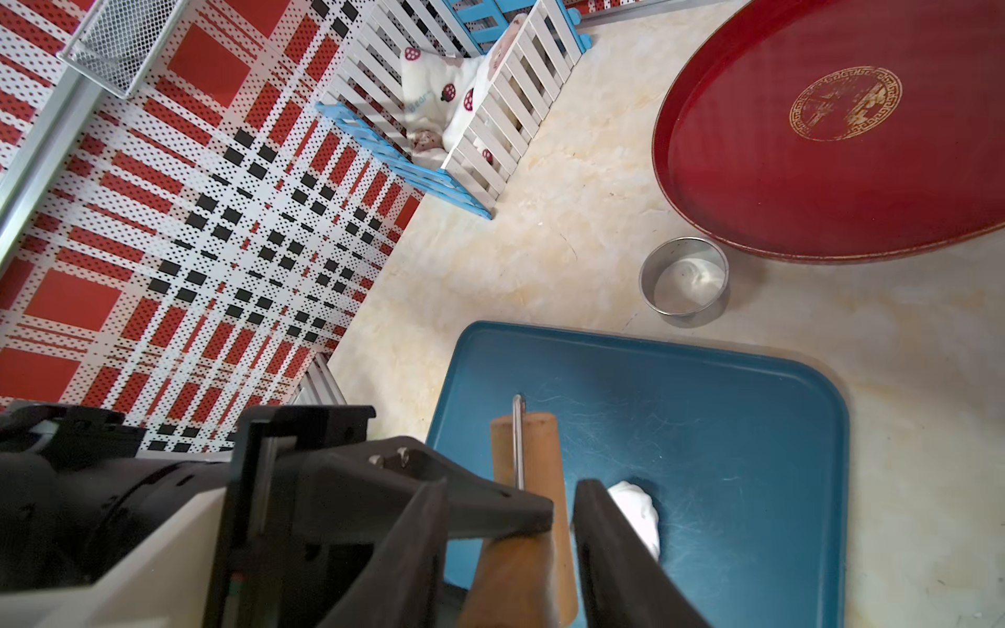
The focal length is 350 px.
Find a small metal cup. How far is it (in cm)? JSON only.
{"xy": [685, 271], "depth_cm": 34.0}
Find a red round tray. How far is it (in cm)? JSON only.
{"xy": [828, 134], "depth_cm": 30.4}
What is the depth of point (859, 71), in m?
0.31
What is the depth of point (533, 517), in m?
0.11
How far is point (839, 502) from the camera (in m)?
0.22
